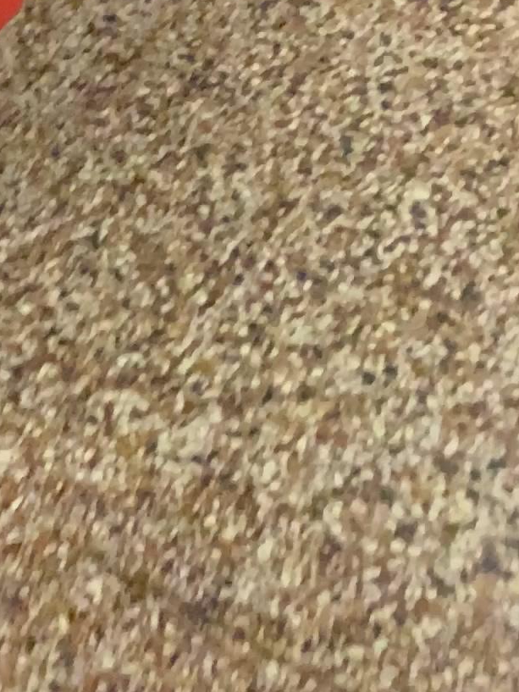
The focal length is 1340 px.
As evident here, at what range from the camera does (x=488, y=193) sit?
5.71 feet

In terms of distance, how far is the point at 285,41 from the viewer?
6.52 ft

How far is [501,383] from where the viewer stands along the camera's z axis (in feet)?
5.00

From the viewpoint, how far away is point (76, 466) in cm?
147

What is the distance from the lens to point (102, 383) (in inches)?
61.2

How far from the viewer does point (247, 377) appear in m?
1.55

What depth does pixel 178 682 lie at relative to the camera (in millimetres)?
1291

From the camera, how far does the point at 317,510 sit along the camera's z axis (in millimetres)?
1419

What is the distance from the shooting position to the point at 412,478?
1.44 meters
